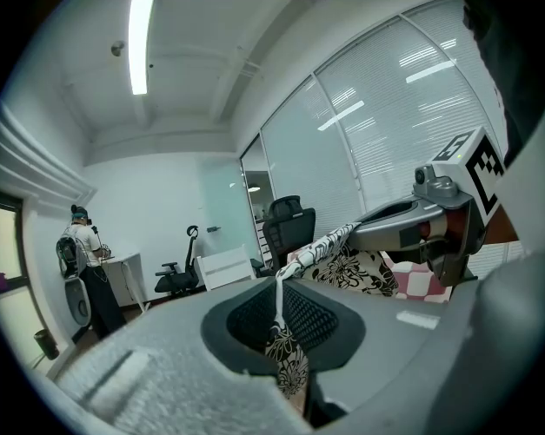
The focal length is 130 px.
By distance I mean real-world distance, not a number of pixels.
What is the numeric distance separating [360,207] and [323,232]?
44.7 cm

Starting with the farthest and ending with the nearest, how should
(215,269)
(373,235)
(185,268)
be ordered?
(185,268), (215,269), (373,235)

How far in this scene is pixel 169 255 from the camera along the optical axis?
5.779ft

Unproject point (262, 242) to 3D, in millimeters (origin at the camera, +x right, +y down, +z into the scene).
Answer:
(-224, 542, 2767)

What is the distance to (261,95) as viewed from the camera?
1635 millimetres

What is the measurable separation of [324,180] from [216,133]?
100.42 inches

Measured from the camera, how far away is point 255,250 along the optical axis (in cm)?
256.0

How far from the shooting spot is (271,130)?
1.602m

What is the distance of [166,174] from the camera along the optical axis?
71.61 inches

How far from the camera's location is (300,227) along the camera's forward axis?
3.441ft

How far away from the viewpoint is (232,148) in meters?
2.535

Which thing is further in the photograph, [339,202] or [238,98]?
[238,98]

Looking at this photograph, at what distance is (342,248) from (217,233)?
2.349m

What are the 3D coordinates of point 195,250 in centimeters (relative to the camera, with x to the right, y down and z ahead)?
(-129.9, 56.1, 199.0)

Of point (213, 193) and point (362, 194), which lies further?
point (213, 193)

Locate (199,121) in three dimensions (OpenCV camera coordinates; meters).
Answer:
(-1.577, -2.058, 2.196)

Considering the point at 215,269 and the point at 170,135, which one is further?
the point at 170,135

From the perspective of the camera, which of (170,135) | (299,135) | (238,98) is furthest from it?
(238,98)

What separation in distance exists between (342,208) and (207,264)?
117.0 centimetres

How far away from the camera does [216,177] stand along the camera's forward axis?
2.299m

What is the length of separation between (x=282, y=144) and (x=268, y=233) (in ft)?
3.943

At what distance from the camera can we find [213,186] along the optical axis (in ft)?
7.382

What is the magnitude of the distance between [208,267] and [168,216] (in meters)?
1.626
